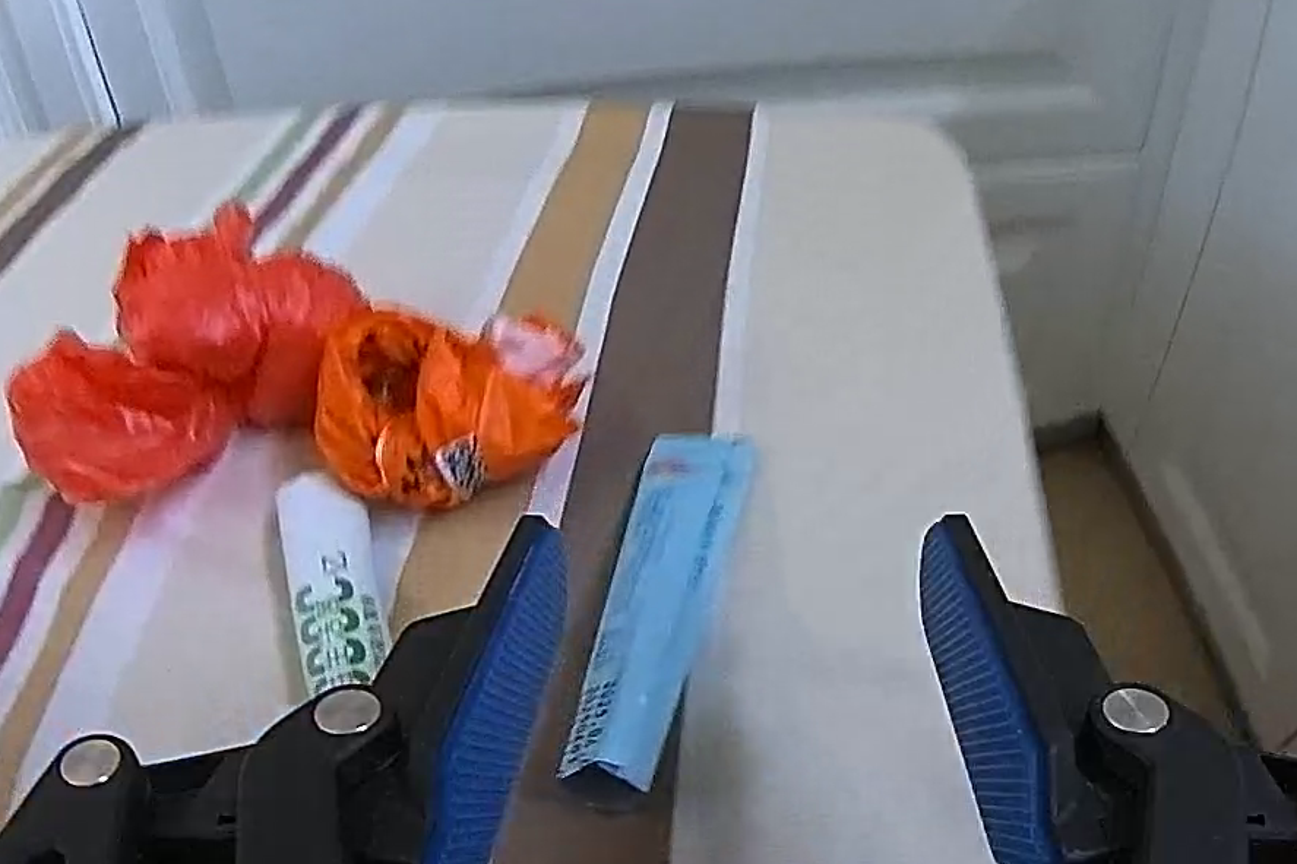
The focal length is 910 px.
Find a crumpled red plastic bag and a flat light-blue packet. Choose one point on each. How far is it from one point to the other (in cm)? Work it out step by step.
Crumpled red plastic bag: pixel (187, 354), depth ≈ 17.3 cm
Flat light-blue packet: pixel (655, 616), depth ≈ 15.4 cm
Gap in the image plane ≈ 11.7 cm
Depth gap = 17.3 - 15.4 = 1.9 cm
Distance = √(gap in the image plane² + depth gap²) = √(11.7² + 1.9²) = 11.9 cm
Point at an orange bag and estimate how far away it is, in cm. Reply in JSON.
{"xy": [430, 418], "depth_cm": 16.8}
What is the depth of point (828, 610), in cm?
16.6
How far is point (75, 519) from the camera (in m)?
0.177
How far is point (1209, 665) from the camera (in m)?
0.722
